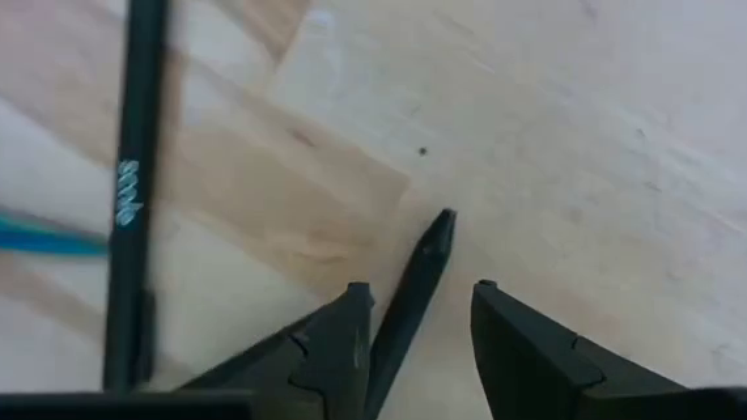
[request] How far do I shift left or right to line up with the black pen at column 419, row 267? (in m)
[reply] left by 0.002 m
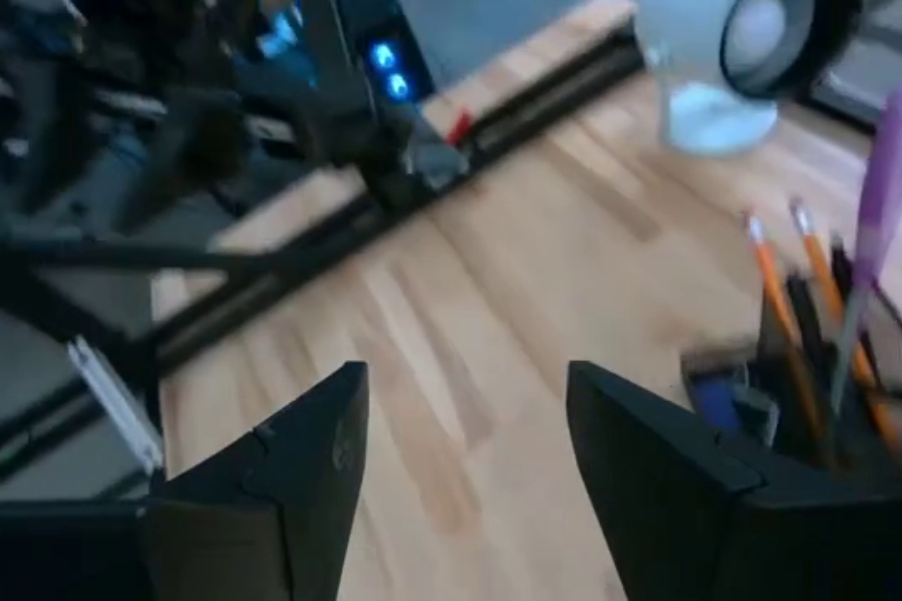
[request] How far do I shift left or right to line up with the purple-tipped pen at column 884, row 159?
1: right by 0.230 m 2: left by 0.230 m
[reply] 1
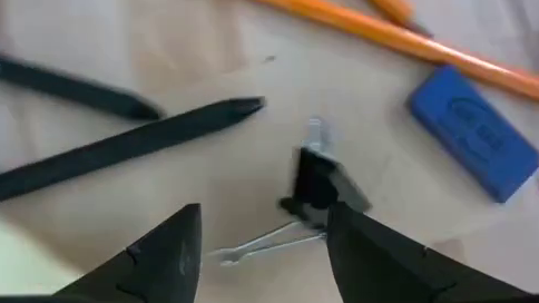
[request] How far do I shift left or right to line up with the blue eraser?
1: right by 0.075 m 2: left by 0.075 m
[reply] 1
